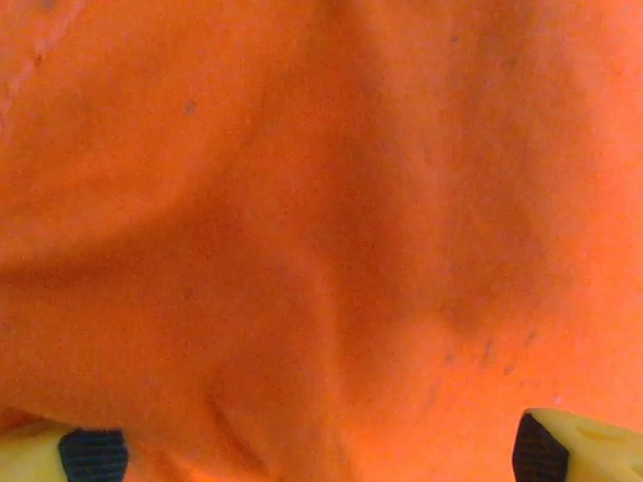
Question: Could you tell me how far apart the cloth at (331, 258) and the spot at (336, 207) really are in meters? Digits only.
Answer: 0.010

Question: Which is farther out, the spot at (583, 425) or the cloth at (331, 258)?
Answer: cloth at (331, 258)

Question: I'm trying to tell which is farther from the camera, the spot at (82, 203) or the spot at (513, 128).
Answer: spot at (513, 128)

Question: Report the point-to-point distance between the spot at (583, 425) and the spot at (82, 203). (in meters) Digits only.
Answer: 0.093

Question: What distance separates the spot at (185, 411) from the camera in meters? Digits only.
Answer: 0.095

